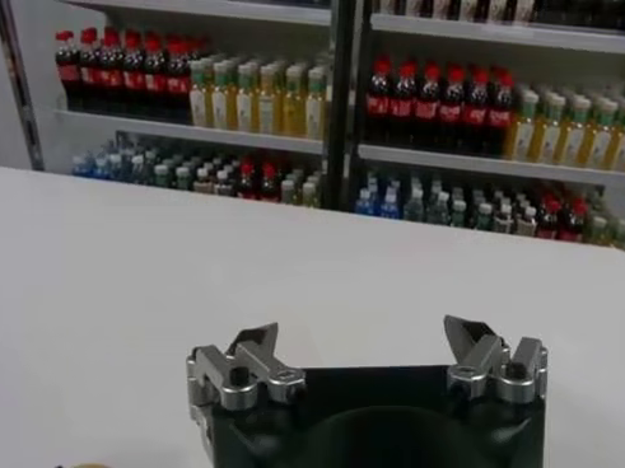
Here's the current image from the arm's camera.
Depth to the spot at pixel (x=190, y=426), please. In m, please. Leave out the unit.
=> 0.288
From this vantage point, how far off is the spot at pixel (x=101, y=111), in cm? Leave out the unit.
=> 142.3
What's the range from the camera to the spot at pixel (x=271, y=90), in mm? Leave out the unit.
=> 1297
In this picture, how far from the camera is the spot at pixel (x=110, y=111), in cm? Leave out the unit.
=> 142.3
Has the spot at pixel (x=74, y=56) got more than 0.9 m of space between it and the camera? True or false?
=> True.
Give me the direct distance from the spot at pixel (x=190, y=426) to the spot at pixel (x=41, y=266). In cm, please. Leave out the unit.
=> 27.6
